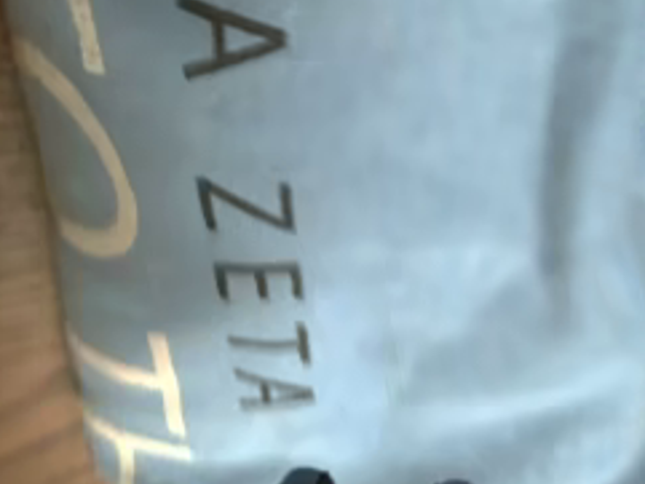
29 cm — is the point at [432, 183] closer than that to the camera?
Yes.
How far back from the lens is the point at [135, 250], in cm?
Approximately 16.8 cm.
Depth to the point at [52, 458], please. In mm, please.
Approximately 227 mm.
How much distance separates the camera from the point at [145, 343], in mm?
Approximately 181 mm.
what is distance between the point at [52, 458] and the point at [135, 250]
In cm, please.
Approximately 8.6 cm.
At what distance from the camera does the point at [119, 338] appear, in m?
Approximately 0.182 m.
